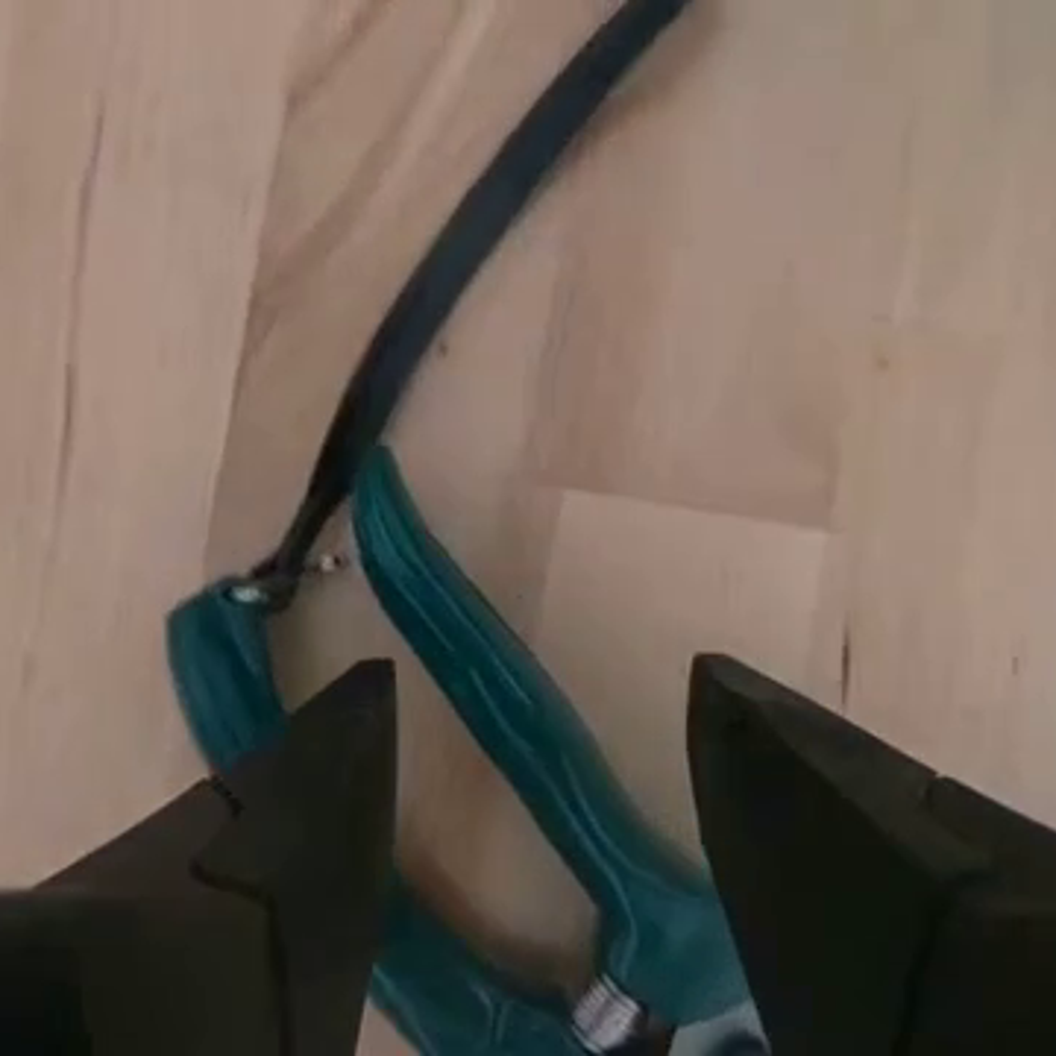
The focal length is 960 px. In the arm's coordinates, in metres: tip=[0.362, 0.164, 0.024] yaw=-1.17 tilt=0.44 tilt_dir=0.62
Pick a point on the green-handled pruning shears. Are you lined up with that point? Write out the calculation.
Green-handled pruning shears: pixel (467, 690)
Going straight down, the gripper lands at: (549, 677)
Gap right in the picture: about -0.012 m
Gap up in the picture: about -0.003 m
Picture right, in the arm's axes = (cos(yaw), sin(yaw)) = (cos(-1.17), sin(-1.17)) = (0.390, -0.921)
Picture up, in the arm's axes = (-sin(yaw), cos(yaw)) = (0.921, 0.390)
Move = gap right * picture right + gap up * picture up = -0.012 * (0.390, -0.921) + (-0.003) * (0.921, 0.390) = (-0.007, 0.010) m
Goal = tip + move = (0.362, 0.164) + (-0.007, 0.010) = (0.355, 0.174) m
Length of the move = sqrt((-0.007)^2 + 0.010^2) = 0.012 m
Lined up (within 0.02 m)? 0.012 < 0.02, so yes
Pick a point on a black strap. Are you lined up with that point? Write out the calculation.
Black strap: pixel (444, 268)
Going straight down, the gripper lands at: (549, 677)
Gap right in the picture: about -0.015 m
Gap up in the picture: about 0.060 m
Picture right, in the arm's axes = (cos(yaw), sin(yaw)) = (cos(-1.17), sin(-1.17)) = (0.390, -0.921)
Picture up, in the arm's axes = (-sin(yaw), cos(yaw)) = (0.921, 0.390)
Move = gap right * picture right + gap up * picture up = -0.015 * (0.390, -0.921) + 0.060 * (0.921, 0.390) = (0.049, 0.037) m
Goal = tip + move = (0.362, 0.164) + (0.049, 0.037) = (0.411, 0.201) m
Length of the move = sqrt(0.049^2 + 0.037^2) = 0.061 m
Lined up (within 0.02 m)? 0.061 >= 0.02, so no
